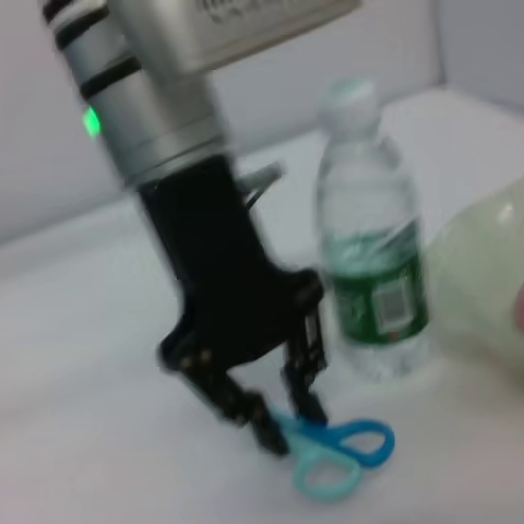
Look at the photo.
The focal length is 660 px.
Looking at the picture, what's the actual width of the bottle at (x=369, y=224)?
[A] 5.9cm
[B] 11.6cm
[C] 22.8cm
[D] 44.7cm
A
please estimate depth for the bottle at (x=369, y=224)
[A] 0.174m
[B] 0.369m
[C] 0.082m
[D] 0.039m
B
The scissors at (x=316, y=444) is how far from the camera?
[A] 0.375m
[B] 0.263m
A
